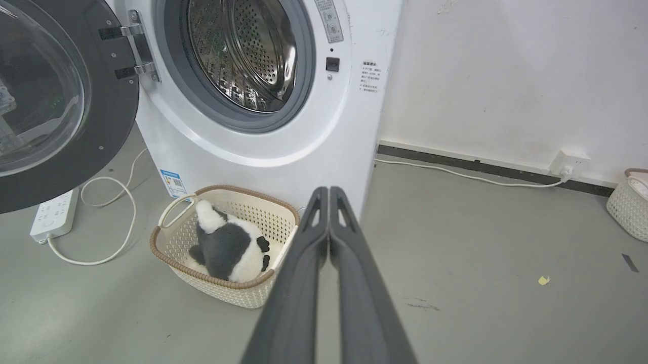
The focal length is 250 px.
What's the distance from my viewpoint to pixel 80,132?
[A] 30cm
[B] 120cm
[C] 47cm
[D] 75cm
C
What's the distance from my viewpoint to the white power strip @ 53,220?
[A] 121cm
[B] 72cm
B
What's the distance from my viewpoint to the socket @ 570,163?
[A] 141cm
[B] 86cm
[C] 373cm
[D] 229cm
B
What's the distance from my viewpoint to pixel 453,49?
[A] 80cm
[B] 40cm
A
